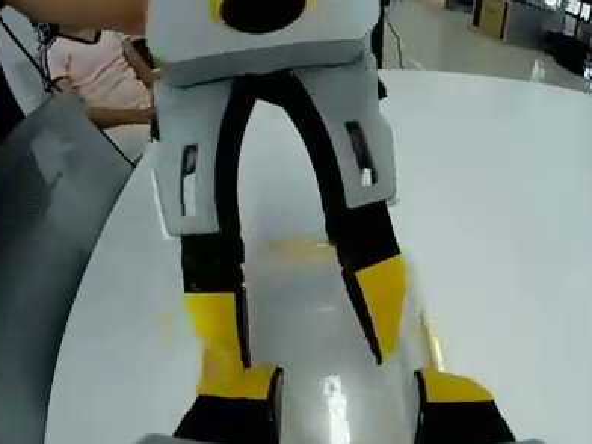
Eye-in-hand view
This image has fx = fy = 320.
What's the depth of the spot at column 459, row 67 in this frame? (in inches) 100.3 inches
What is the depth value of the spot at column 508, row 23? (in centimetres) 311.5 centimetres
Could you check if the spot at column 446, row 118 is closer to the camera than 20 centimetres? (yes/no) no
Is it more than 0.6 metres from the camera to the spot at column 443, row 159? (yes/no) no
